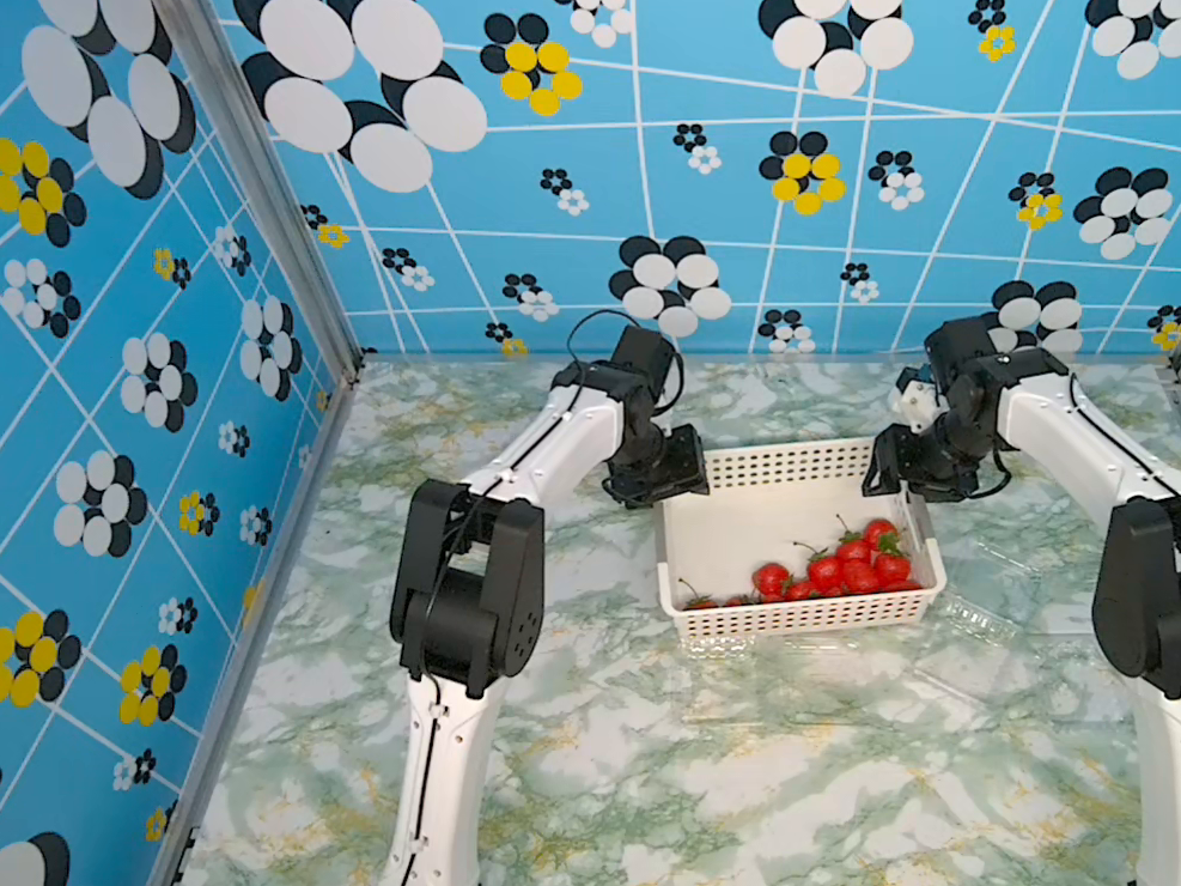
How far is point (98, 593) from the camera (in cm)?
80.2
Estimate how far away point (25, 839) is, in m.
0.71
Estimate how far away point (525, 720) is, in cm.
91.1
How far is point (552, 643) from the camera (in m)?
0.96
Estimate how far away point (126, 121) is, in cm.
82.7
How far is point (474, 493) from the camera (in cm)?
62.0
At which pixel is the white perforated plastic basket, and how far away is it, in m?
(781, 538), 1.046 m
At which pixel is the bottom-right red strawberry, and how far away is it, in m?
(892, 571), 0.985 m
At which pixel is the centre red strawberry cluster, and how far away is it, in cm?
(852, 569), 97.5 cm
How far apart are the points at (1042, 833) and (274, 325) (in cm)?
104.1
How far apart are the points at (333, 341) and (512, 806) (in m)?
0.69
